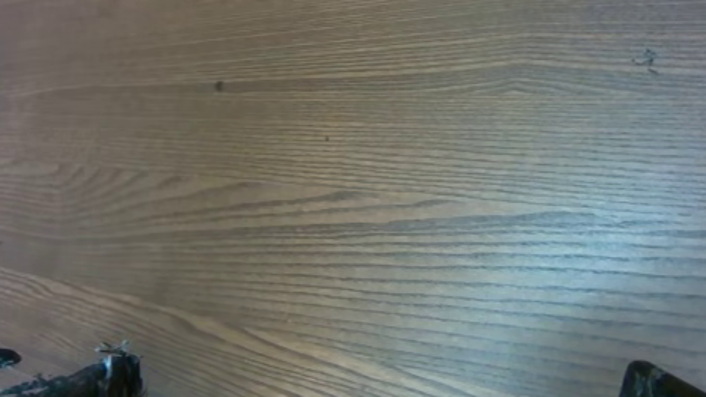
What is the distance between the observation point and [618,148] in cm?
29.8

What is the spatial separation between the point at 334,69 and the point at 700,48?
262mm

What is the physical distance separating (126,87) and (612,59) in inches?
18.26

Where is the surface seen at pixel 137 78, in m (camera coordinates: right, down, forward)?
(-0.224, -0.125, 0.524)

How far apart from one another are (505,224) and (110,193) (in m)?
0.40

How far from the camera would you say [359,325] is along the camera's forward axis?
0.36 meters

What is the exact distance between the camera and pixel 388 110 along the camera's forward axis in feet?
1.24

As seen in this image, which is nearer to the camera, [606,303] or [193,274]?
[606,303]

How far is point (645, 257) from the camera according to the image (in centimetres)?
27.9

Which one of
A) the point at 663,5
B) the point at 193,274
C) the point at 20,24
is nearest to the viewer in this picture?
the point at 663,5

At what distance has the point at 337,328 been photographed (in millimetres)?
364

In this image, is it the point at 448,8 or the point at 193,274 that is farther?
the point at 193,274

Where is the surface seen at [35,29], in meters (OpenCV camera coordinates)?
(-0.396, -0.211, 0.633)

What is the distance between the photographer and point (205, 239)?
1.442 feet

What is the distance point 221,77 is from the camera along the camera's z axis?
1.536 feet

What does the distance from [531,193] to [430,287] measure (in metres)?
0.09

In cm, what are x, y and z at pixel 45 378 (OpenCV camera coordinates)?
(-30.6, 18.0, 50.1)

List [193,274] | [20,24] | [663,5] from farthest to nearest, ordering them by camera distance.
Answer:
[20,24], [193,274], [663,5]

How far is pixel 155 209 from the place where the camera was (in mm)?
476

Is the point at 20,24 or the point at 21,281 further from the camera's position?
the point at 20,24

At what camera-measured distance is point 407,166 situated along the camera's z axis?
36.2 centimetres

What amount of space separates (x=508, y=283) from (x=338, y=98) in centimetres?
20.0

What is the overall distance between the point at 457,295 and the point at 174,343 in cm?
25.7
